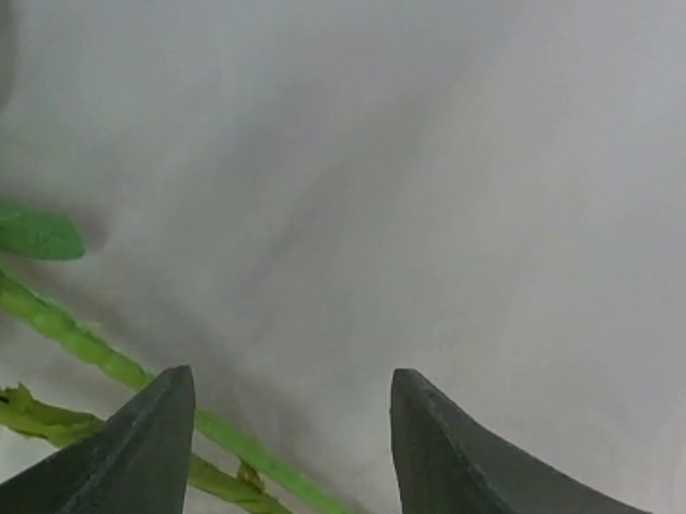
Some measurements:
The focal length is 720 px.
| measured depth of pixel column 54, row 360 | 15.4 centimetres |
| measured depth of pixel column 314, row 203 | 17.2 centimetres |
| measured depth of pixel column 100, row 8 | 14.6 centimetres |
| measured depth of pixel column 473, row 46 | 18.2 centimetres |
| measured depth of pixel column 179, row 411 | 13.2 centimetres |
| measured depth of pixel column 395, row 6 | 17.2 centimetres |
